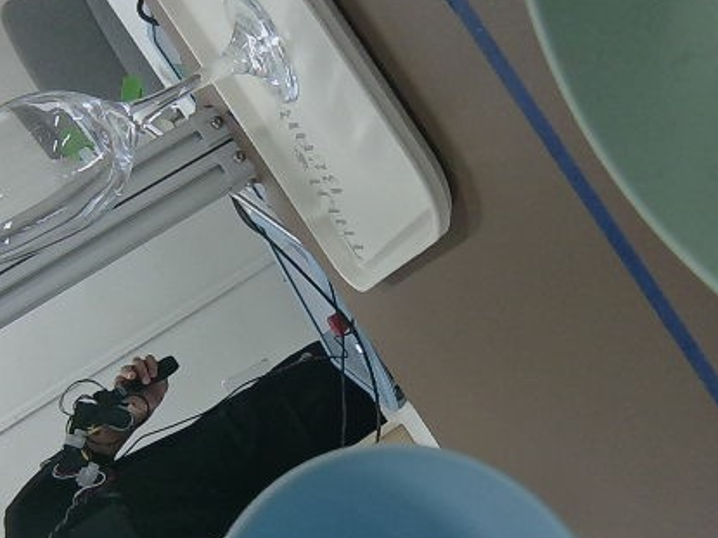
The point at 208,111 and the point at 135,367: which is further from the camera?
the point at 135,367

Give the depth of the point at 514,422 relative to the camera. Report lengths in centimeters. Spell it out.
forty-six centimetres

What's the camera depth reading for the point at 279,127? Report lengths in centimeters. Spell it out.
fifty-three centimetres

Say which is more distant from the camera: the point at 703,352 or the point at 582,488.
the point at 582,488

